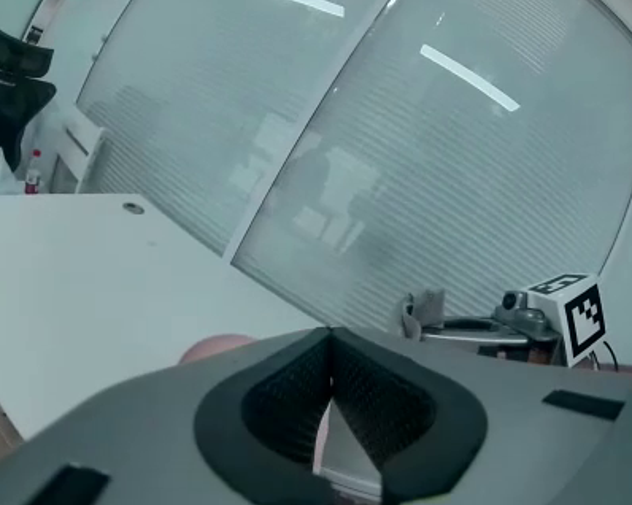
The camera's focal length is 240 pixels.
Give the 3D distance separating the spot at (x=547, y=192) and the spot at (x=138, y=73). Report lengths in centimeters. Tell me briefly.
The segment joining the spot at (x=547, y=192) and the spot at (x=138, y=73) has a length of 143.0cm.
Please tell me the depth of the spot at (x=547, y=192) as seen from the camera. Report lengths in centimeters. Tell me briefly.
From the lens, the spot at (x=547, y=192) is about 50.6cm away.
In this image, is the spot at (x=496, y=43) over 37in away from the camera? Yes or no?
no
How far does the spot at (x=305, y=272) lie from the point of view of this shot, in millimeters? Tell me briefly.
The spot at (x=305, y=272) is at a depth of 675mm.
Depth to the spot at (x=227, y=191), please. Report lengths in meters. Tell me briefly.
The camera sees the spot at (x=227, y=191) at a depth of 0.660m.
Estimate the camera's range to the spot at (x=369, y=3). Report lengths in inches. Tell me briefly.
The spot at (x=369, y=3) lies at roughly 18.3in from the camera.
